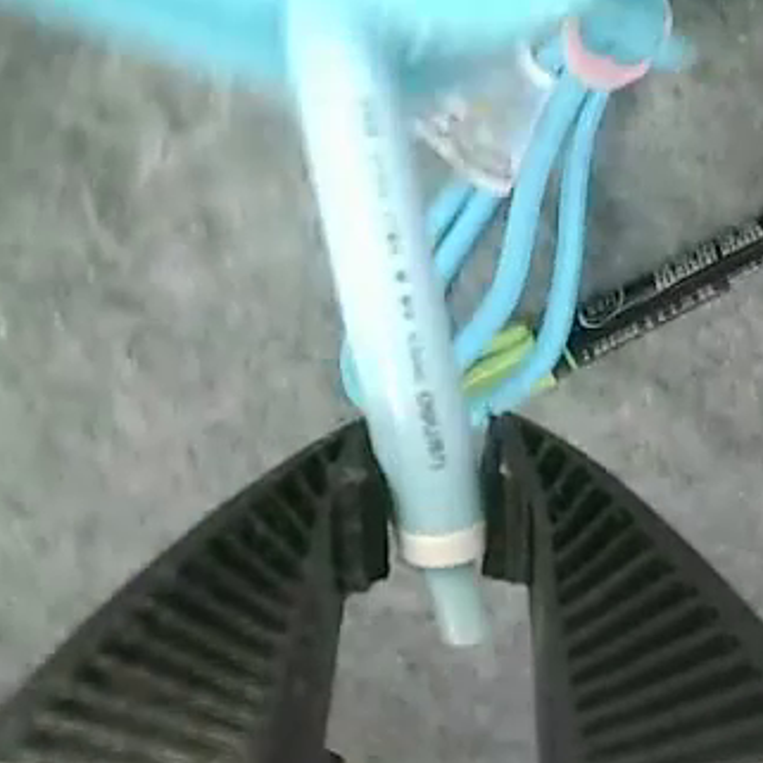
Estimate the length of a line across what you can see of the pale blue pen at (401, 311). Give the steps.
Real size ~ 1.2 cm
Edges: (343, 324), (443, 303)
Size in the image = sqrt((443 - 343)**2 + (324 - 303)**2) = 102 px
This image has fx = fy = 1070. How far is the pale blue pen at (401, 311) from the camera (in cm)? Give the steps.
Depth = focal length * real size / size in the image = 1070 * 1.2 / 102 = 12.6 cm
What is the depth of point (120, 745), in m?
0.082
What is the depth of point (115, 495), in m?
0.243
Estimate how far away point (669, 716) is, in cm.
8.7
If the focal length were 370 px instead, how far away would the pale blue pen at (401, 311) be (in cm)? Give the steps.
Depth = focal length * real size / size in the image = 370 * 1.2 / 102 = 4.4 cm
